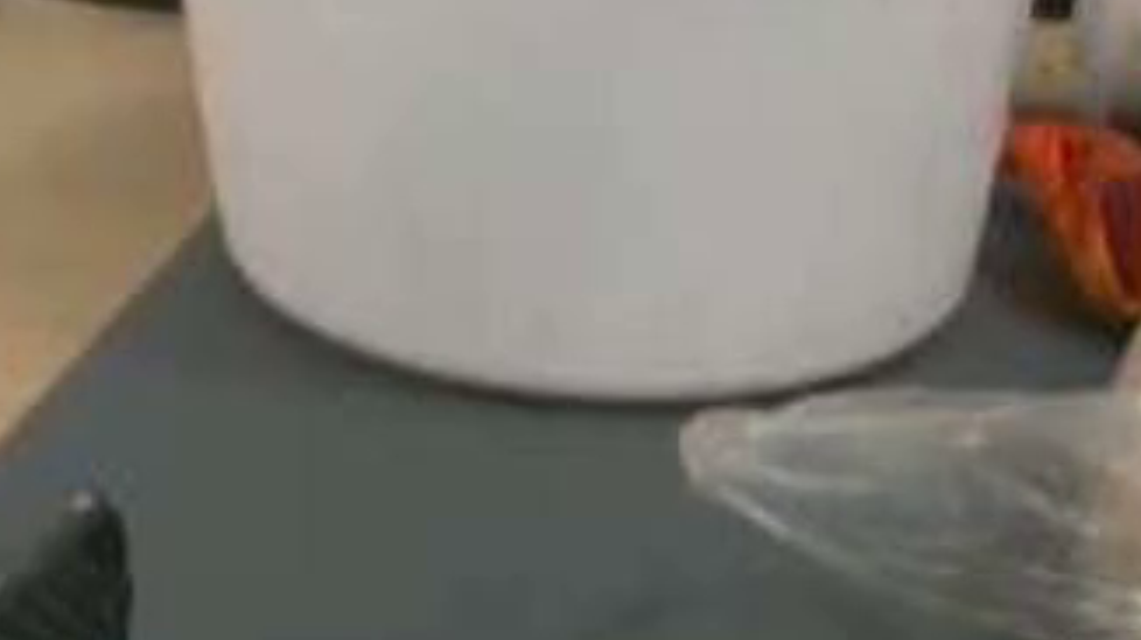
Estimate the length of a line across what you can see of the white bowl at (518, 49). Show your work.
Actual span: about 18.3 cm
Endpoints: (187, 15), (1005, 101)
Span in the image = sqrt((1005 - 187)^2 + (101 - 15)^2) = 823 px
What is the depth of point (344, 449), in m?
0.341
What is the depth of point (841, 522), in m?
0.257
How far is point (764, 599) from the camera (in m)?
0.306
